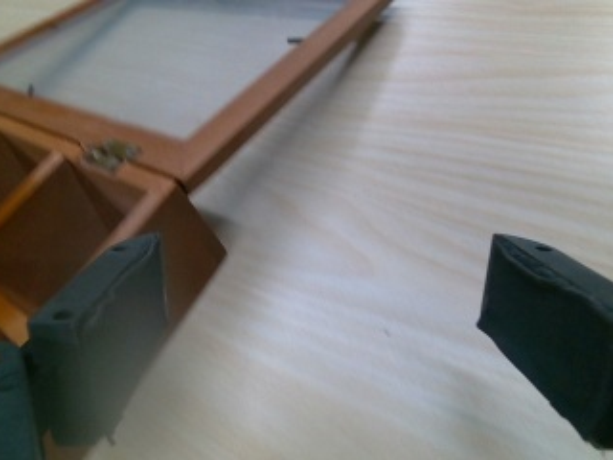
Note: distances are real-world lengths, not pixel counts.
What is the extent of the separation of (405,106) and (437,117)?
1.8cm

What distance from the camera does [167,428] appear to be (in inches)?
5.97

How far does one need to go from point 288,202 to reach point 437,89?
9.8 centimetres

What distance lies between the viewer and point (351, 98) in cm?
22.7

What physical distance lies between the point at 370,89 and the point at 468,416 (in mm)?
166

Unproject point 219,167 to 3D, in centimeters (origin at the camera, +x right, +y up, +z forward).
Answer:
(-3.5, 2.5, 16.5)

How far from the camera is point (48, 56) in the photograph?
0.343 m

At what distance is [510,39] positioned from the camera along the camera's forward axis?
0.738 ft

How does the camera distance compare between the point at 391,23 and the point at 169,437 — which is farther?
the point at 391,23

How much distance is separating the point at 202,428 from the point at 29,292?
3.91 inches

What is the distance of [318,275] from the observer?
173 millimetres

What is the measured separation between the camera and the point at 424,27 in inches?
9.73

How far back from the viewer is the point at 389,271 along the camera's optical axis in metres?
0.167

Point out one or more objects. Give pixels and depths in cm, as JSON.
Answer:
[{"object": "box wall", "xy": [179, 234], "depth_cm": 16.0}]

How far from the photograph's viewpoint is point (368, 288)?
0.165m

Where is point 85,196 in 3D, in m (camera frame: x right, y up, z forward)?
(-0.103, 0.016, 0.188)

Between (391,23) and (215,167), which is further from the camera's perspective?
(391,23)

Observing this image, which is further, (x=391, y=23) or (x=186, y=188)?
(x=391, y=23)
